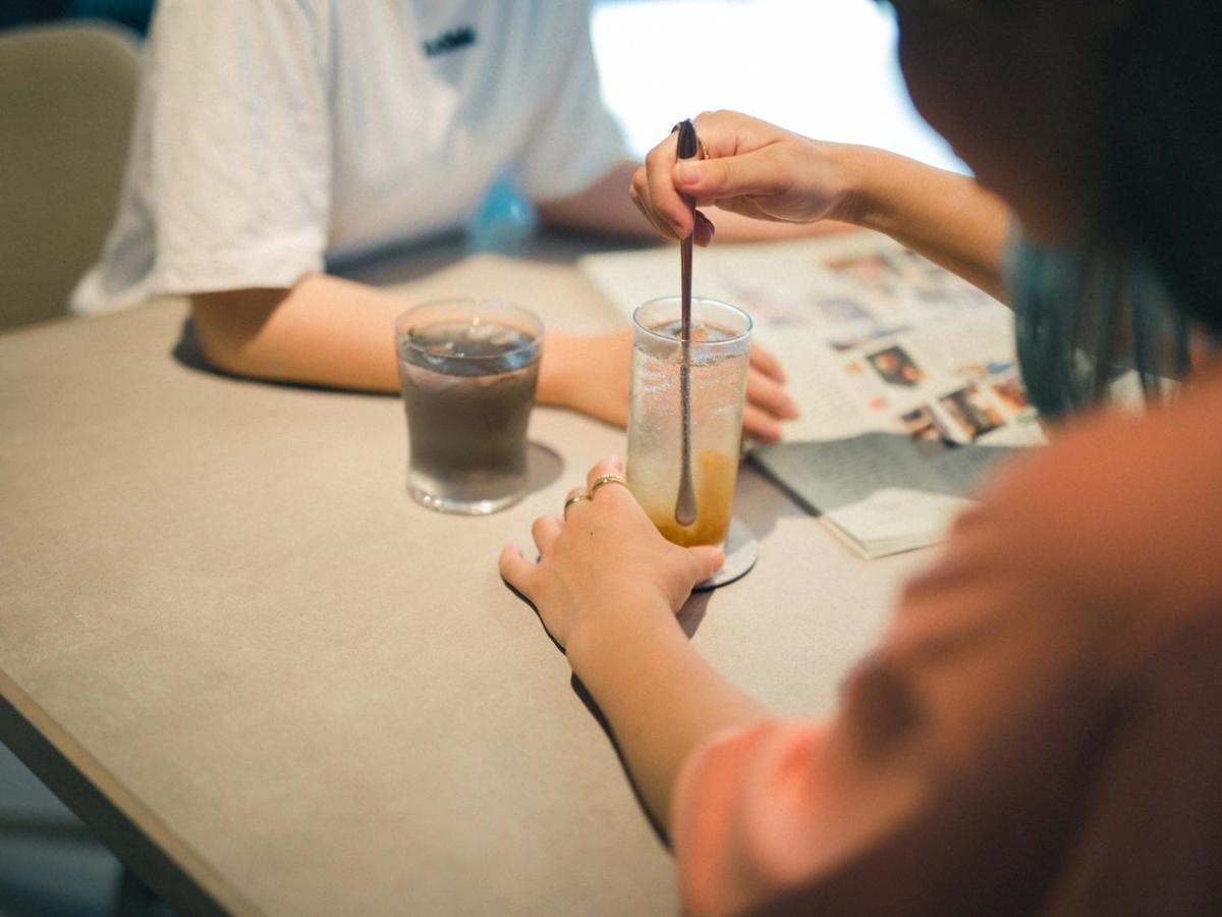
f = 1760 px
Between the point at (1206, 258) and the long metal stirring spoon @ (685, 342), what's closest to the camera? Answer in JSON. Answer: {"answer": "point at (1206, 258)"}
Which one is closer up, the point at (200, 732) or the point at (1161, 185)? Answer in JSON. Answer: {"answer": "point at (1161, 185)"}
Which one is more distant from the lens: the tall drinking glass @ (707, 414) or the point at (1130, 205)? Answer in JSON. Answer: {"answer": "tall drinking glass @ (707, 414)"}
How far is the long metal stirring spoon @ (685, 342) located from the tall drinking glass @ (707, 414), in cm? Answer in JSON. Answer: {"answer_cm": 4}
